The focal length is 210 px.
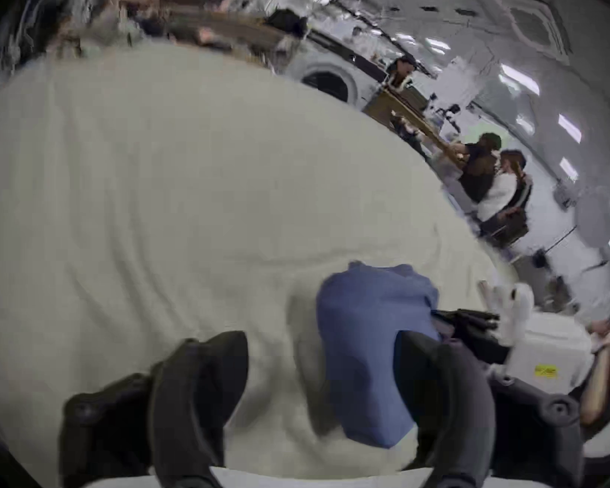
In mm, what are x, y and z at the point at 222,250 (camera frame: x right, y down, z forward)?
(-62, 5, 153)

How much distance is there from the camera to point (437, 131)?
1.371 meters

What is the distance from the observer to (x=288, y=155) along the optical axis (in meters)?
0.265

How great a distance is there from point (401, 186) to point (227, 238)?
1.386 ft

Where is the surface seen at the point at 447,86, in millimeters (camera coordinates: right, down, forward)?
(3952, -4436, 3930)

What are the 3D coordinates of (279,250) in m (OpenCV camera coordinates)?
(-0.022, 0.005, 0.180)

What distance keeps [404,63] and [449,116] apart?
255.6 centimetres

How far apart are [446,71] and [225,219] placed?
24.315 feet

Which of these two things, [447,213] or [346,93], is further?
[346,93]

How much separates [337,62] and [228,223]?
50.79 inches

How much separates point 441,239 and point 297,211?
381 millimetres

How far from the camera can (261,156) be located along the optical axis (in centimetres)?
23.5

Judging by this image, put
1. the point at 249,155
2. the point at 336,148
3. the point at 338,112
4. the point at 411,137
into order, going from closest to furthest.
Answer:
1. the point at 249,155
2. the point at 336,148
3. the point at 338,112
4. the point at 411,137

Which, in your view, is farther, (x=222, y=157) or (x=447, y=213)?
(x=447, y=213)

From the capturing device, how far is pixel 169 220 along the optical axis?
0.139 metres

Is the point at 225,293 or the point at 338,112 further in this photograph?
the point at 338,112

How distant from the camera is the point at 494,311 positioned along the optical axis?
456mm

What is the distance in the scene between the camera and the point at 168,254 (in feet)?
0.420

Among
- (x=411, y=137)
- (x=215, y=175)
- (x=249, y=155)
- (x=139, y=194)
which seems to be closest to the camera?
(x=139, y=194)

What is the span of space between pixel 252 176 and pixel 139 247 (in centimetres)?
13.1

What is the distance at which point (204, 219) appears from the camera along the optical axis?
156mm

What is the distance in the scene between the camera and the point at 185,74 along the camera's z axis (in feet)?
0.859

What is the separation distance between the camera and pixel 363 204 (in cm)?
29.7
